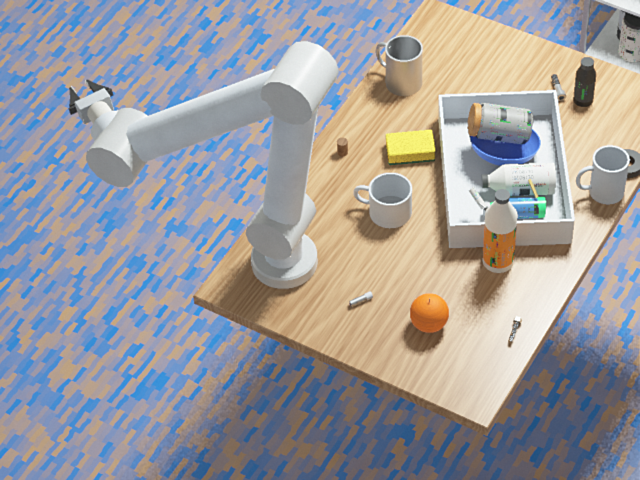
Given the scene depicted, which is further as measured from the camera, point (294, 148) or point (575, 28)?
point (575, 28)

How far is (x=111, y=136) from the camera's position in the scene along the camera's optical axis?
3.394 metres

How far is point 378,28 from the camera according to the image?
5.328m

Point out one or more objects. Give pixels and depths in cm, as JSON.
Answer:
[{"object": "mug", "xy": [388, 199], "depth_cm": 383.4}, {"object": "sponge", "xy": [410, 147], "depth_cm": 388.8}]

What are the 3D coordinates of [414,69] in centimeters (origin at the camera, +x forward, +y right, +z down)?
(398.0, 21.3, -38.4)

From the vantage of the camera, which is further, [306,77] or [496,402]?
[496,402]

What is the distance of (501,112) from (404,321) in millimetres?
533

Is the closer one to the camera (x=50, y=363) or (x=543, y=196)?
(x=543, y=196)

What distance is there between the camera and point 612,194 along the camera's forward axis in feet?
12.411

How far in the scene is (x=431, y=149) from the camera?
388.2 cm

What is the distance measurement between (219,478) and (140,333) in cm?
50.2

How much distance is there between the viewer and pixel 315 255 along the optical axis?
145.79 inches

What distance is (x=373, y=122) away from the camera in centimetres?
398.8

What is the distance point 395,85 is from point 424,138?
18.1 cm

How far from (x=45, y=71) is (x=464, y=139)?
69.64 inches

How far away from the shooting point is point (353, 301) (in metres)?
3.646

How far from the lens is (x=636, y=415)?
4.406 meters

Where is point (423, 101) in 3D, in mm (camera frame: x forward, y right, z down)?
(4024, 236, -315)
